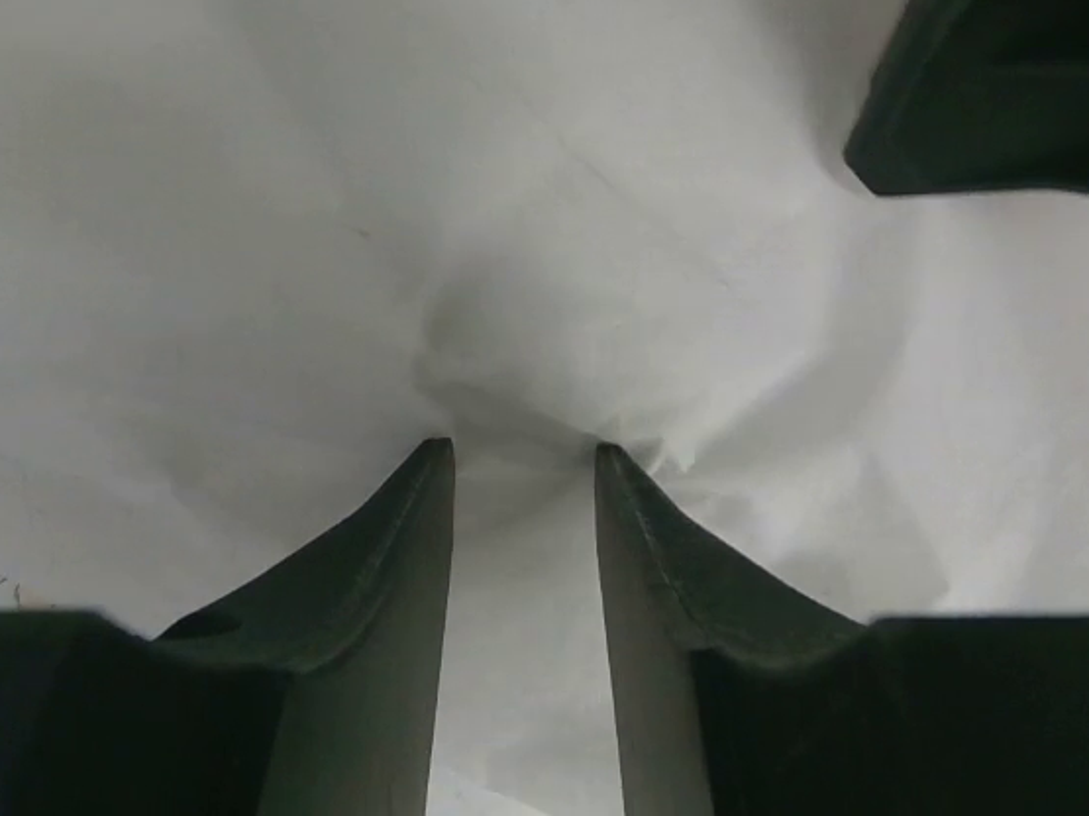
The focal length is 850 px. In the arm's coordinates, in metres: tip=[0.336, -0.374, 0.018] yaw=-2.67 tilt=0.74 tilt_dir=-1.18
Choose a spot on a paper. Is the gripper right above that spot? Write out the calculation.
Paper: at (197, 169)
Going straight down, the gripper lands at: (526, 447)
Offset right in the picture ~ -0.057 m
Offset up in the picture ~ 0.051 m
Picture right, in the arm's axes = (cos(yaw), sin(yaw)) = (cos(-2.67), sin(-2.67)) = (-0.891, -0.454)
Picture up, in the arm's axes = (-sin(yaw), cos(yaw)) = (0.454, -0.891)
Move = offset right * picture right + offset up * picture up = -0.057 * (-0.891, -0.454) + 0.051 * (0.454, -0.891) = (0.074, -0.020) m
Goal = tip + move = (0.336, -0.374) + (0.074, -0.020) = (0.410, -0.394) m
Length of the move = sqrt(0.074**2 + (-0.020)**2) = 0.077 m
Lined up (within 0.02 m)? 0.077 >= 0.02, so no
